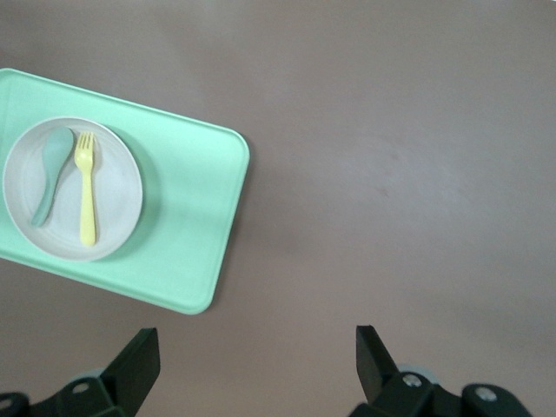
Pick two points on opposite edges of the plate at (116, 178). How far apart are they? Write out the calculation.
True size: about 20.1 cm
Opposite edges: (72, 117), (72, 260)
Size in pixels = 260 - 117 = 143 px
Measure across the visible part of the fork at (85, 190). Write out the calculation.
True size: about 15.8 cm
Opposite edges: (84, 132), (86, 245)
Size in pixels = sqrt((86 - 84)^2 + (245 - 132)^2) = 113 px
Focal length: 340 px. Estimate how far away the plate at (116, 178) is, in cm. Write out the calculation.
Depth = focal length * true size / size in pixels = 340 * 20.1 / 143 = 47.8 cm
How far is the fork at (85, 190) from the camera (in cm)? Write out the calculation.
Depth = focal length * true size / size in pixels = 340 * 15.8 / 113 = 47.5 cm
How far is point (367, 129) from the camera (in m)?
0.438
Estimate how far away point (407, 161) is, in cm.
43.8
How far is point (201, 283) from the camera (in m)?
0.476
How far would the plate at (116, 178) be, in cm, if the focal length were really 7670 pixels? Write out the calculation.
Depth = focal length * true size / size in pixels = 7670 * 20.1 / 143 = 1078.1 cm
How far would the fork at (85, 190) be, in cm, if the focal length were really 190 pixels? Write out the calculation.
Depth = focal length * true size / size in pixels = 190 * 15.8 / 113 = 26.6 cm
